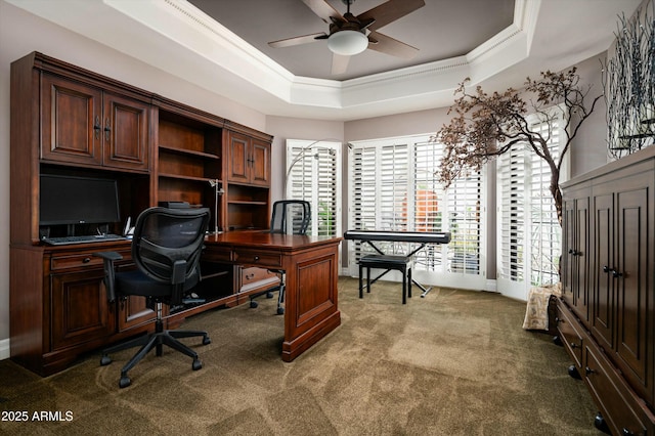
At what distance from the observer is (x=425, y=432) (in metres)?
1.60

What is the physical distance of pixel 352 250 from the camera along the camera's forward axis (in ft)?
18.2

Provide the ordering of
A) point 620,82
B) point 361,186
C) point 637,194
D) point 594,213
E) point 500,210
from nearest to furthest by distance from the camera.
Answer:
point 637,194
point 594,213
point 620,82
point 500,210
point 361,186

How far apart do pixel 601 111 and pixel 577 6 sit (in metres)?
1.17

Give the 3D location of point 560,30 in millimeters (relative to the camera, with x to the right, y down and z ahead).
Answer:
(2037, -1643, 2791)

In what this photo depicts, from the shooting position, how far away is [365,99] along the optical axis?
4773 millimetres

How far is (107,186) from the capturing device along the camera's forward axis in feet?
9.59

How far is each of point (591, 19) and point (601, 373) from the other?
2761 millimetres

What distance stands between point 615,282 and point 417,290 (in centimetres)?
330

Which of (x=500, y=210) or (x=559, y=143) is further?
(x=500, y=210)

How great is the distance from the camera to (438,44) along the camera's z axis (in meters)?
3.79

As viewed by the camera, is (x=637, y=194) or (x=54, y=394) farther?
(x=54, y=394)

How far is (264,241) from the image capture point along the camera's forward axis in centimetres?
276

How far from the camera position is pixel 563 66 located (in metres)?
3.45

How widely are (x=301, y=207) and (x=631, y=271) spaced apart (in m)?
3.61

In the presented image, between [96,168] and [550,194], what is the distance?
4.59m

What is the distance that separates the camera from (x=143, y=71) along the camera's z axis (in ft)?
11.3

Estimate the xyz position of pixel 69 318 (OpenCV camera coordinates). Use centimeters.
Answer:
(-188, 73, 232)

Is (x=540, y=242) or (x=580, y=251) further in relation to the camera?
(x=540, y=242)

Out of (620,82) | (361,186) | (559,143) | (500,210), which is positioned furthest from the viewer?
(361,186)

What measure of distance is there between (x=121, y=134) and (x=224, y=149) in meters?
1.30

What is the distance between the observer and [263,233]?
3.56 meters

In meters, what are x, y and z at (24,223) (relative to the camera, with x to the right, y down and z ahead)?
(-2.20, 0.04, 2.31)
